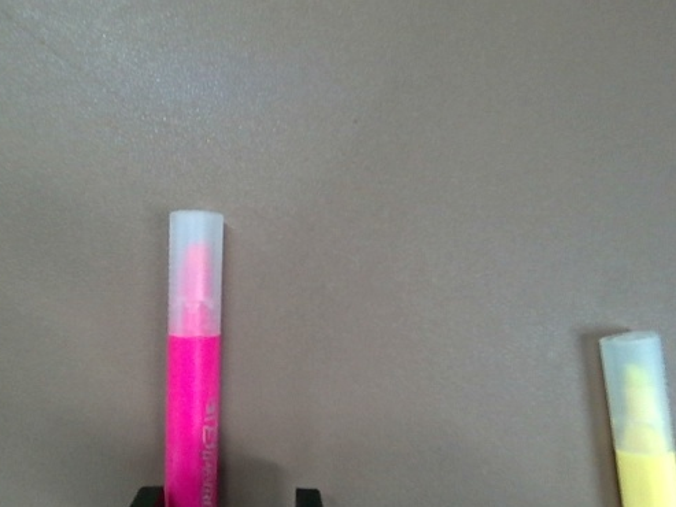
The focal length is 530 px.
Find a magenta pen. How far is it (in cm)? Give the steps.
Position in the image: (196, 230)
Opposite edges: (167, 431), (217, 432)
Size in pixels = sqrt((217 - 167)**2 + (432 - 431)**2) = 50 px
Real size ~ 1.5 cm
Distance = focal length * real size / size in pixels = 530 * 1.5 / 50 = 15.9 cm
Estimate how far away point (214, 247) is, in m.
0.156
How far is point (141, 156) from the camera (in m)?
0.159
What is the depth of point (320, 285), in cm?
16.3
